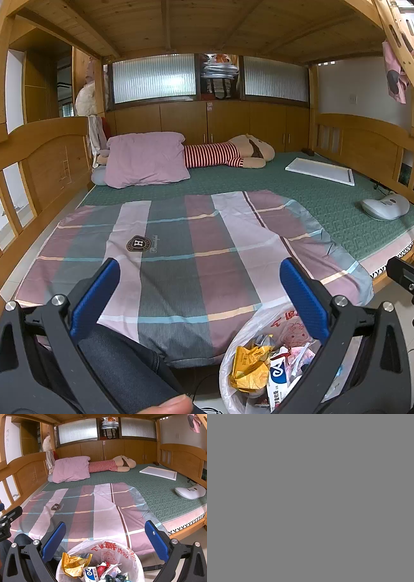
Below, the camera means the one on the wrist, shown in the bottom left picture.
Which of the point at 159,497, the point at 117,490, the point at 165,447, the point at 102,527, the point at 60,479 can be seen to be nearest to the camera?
the point at 102,527

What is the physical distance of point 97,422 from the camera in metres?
1.29

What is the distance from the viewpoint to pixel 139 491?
72.0cm

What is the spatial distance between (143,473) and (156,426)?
1.17 meters

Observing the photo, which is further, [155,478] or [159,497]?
[155,478]

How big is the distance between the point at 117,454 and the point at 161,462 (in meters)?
0.86

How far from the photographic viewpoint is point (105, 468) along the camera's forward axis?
1280 mm

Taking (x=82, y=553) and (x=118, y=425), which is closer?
(x=82, y=553)

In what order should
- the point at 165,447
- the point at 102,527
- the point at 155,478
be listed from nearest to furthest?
1. the point at 102,527
2. the point at 155,478
3. the point at 165,447

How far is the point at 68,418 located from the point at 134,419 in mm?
1149

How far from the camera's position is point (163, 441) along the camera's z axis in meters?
1.27

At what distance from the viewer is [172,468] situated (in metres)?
1.17

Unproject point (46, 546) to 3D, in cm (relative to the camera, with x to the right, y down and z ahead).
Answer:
(-5.3, 4.5, 6.9)

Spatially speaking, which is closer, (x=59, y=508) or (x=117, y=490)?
(x=59, y=508)

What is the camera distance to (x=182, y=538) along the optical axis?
0.38 m

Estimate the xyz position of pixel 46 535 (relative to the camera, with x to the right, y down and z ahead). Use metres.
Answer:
(-0.059, 0.040, 0.081)

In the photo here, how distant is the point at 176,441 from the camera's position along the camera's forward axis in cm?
95.4

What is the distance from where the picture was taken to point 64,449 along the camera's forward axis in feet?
4.68

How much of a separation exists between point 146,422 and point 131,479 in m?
1.37

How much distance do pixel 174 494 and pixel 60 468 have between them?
1295 millimetres

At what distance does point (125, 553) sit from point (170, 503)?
487 millimetres

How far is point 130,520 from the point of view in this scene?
0.47 m

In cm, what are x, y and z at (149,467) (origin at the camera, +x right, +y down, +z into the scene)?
(73.1, -48.5, 132.7)
